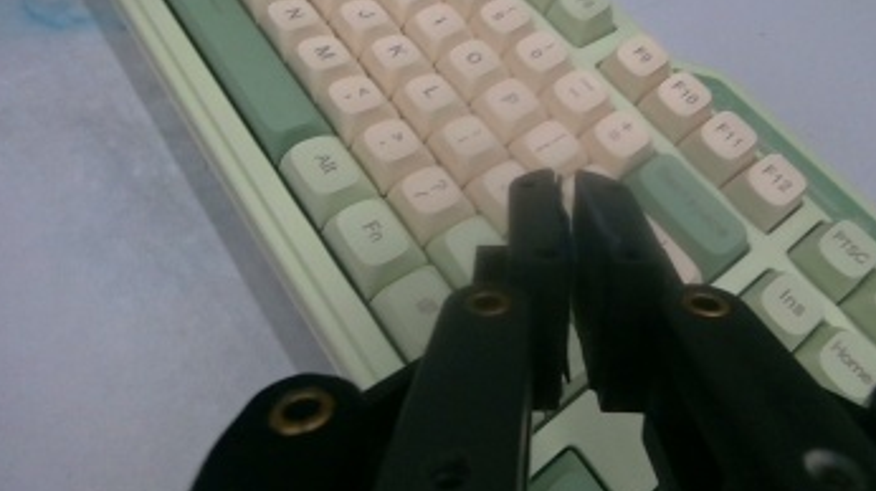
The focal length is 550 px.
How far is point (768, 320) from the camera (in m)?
0.14
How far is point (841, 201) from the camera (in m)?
0.17
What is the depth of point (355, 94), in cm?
15.5
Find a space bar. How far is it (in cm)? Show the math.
Location: (282, 115)
Endpoints: (193, 40), (241, 8)
Size in the image = √((241 − 193)² + (40 − 8)²) = 58 px
Real size ≈ 1.7 cm
Distance from the camera = focal length × real size / size in the image = 550 × 1.7 / 58 = 16.1 cm
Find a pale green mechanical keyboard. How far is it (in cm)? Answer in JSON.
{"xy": [396, 56], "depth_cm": 16.5}
